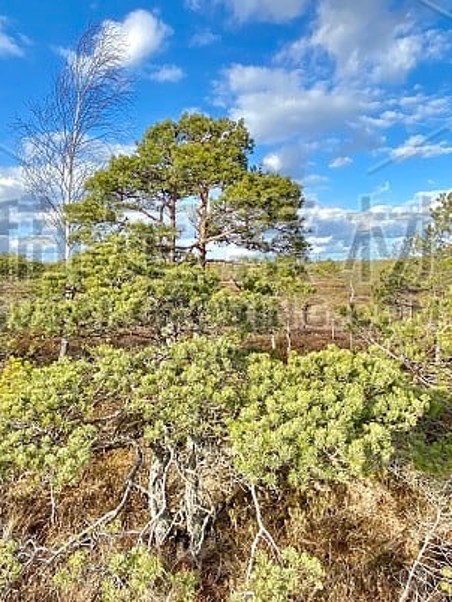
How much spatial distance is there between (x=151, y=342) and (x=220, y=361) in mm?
994

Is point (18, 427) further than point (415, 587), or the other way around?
point (415, 587)

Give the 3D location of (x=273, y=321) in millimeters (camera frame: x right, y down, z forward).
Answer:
(428, 164, 4416)

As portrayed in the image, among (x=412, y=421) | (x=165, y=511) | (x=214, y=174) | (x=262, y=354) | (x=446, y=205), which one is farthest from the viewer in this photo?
(x=446, y=205)

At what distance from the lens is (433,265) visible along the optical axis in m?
13.1

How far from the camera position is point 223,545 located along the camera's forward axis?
5161 mm

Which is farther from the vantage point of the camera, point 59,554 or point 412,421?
point 59,554

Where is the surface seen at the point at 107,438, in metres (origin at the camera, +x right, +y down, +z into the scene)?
(-1.04, 1.16, 4.13)

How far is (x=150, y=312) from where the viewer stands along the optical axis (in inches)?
159

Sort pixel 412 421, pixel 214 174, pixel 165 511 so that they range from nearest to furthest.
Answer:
pixel 412 421
pixel 165 511
pixel 214 174

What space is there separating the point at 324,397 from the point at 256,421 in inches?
19.3

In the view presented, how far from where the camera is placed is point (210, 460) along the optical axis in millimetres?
4054

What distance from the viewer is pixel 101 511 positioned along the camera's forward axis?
5836 millimetres

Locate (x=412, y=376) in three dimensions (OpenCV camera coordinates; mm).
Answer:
(1700, 666, 4463)

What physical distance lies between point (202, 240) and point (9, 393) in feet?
26.7

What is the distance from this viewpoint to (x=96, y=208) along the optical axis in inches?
416

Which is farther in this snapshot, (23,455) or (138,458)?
(138,458)

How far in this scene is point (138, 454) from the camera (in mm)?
4370

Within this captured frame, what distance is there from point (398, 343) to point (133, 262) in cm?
295

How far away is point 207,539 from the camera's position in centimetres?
524

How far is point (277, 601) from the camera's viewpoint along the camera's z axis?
319 centimetres

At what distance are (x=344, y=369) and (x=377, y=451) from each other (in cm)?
68

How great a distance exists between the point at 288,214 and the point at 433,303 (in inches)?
215
